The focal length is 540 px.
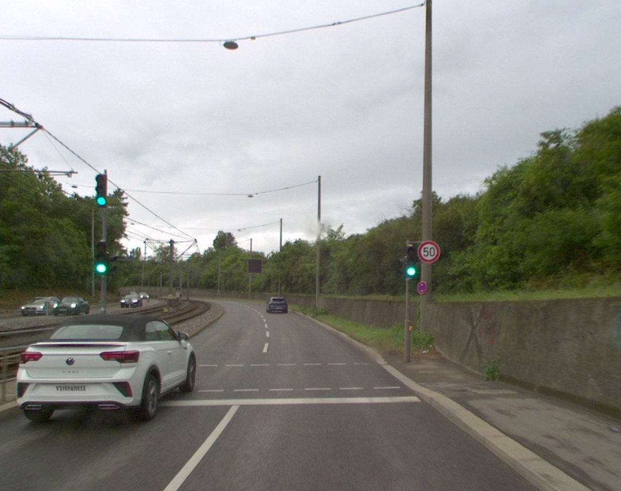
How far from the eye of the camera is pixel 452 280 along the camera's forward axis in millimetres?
17951

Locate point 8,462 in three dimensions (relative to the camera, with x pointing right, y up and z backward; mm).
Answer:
(-3308, -2370, -5773)

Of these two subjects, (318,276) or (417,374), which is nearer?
(417,374)

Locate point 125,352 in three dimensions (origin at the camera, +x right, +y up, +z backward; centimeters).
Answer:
(-237, -138, -688)

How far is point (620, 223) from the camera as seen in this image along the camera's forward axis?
9620 millimetres

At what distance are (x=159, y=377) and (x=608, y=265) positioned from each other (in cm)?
913

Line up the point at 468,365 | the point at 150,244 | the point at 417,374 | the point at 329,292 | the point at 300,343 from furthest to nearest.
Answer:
1. the point at 150,244
2. the point at 329,292
3. the point at 300,343
4. the point at 468,365
5. the point at 417,374

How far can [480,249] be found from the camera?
16007 mm

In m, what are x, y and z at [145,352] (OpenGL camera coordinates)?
(-2.33, -1.53, -7.63)

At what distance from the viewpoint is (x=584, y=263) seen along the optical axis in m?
11.7

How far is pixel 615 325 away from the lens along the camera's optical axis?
6.95 meters

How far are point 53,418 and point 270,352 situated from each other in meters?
11.3

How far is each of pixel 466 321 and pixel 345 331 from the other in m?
11.0

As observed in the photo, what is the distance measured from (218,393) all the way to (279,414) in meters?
2.38

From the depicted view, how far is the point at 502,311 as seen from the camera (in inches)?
442

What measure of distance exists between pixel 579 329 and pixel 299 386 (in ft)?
17.6

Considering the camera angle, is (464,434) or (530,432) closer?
(530,432)

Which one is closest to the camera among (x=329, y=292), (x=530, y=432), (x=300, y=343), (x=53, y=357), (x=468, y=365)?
(x=530, y=432)

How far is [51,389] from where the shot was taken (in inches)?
247

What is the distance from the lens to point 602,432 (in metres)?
5.80

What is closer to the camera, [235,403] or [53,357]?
[53,357]

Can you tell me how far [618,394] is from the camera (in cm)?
664

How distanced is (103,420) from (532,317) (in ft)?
24.3
